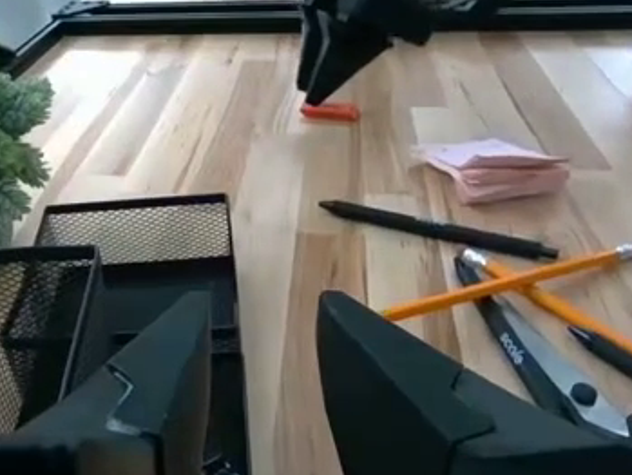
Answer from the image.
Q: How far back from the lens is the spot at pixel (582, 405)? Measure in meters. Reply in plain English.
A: Maybe 0.278 m.
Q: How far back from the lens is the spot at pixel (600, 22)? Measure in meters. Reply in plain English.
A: Maybe 0.695 m.
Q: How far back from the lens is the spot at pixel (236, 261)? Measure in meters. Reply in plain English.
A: Maybe 0.358 m.
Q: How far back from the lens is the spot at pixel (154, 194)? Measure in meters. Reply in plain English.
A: Maybe 0.417 m.
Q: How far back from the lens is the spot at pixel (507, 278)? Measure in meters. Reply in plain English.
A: Maybe 0.338 m.
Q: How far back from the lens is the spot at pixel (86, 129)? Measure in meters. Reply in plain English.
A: Maybe 0.498 m.
